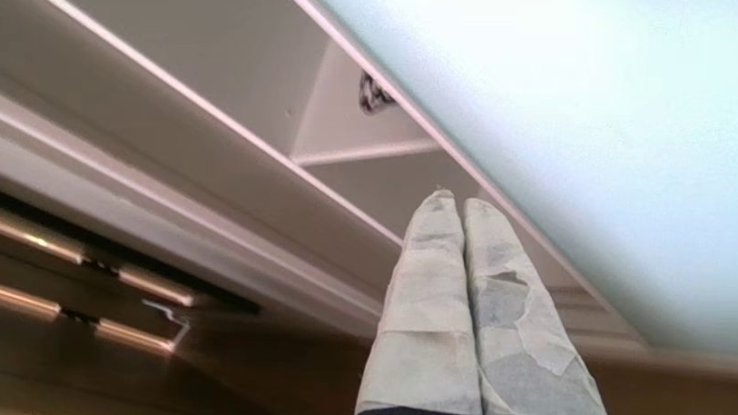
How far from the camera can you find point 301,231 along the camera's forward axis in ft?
2.56

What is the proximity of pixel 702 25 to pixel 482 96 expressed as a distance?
12.2cm

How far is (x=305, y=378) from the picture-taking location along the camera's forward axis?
4.221 feet

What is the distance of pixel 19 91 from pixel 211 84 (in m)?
0.18

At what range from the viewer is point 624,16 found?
0.817ft

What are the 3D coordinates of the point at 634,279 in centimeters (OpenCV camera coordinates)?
(26.2, 7.0, 55.5)

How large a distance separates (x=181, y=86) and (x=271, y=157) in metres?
0.15

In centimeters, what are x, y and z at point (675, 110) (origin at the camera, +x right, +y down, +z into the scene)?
(16.0, -5.1, 29.7)

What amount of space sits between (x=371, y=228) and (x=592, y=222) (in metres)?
0.47

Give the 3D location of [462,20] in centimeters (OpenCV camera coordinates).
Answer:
(4.5, -8.8, 28.1)

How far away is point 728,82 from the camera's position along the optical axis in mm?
266

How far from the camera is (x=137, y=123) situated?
24.02 inches

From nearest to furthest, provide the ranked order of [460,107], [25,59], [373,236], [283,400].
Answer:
[460,107]
[25,59]
[373,236]
[283,400]

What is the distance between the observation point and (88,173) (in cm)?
63.4

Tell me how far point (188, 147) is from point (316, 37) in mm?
227

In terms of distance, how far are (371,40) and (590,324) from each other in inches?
28.50

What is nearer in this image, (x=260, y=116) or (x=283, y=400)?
(x=260, y=116)

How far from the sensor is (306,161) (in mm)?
746

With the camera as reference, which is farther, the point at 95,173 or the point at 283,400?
the point at 283,400

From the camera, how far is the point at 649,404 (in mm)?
847

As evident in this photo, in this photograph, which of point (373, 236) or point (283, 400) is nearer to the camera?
point (373, 236)

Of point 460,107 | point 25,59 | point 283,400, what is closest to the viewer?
point 460,107

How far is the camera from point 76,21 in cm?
56.7
